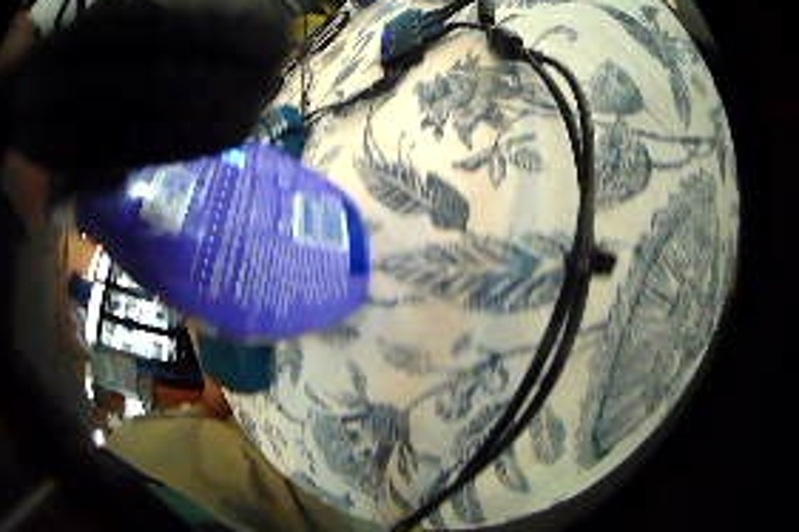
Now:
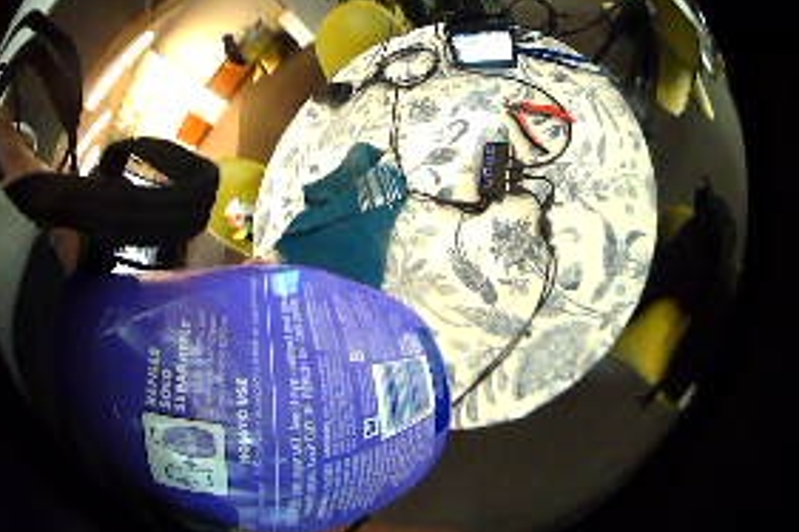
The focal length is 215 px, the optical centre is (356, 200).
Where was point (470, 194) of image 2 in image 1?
[375, 77]
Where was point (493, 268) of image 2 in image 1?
[437, 150]
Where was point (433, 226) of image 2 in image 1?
[338, 145]
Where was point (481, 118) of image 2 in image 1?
[386, 19]
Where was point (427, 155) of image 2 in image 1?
[334, 81]
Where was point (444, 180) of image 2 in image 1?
[349, 88]
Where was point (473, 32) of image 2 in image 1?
out of view
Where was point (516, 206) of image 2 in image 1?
[444, 52]
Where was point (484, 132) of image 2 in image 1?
[389, 25]
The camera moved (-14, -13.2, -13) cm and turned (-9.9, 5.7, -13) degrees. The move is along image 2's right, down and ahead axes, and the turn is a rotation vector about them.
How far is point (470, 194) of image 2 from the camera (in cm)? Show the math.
Same point in image 1: (375, 77)
Lens distortion: too large to triangulate
Depth by eye ≈ 30.2 cm
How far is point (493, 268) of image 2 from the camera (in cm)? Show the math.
Same point in image 1: (437, 150)
Lens distortion: too large to triangulate
Depth by eye ≈ 25.1 cm
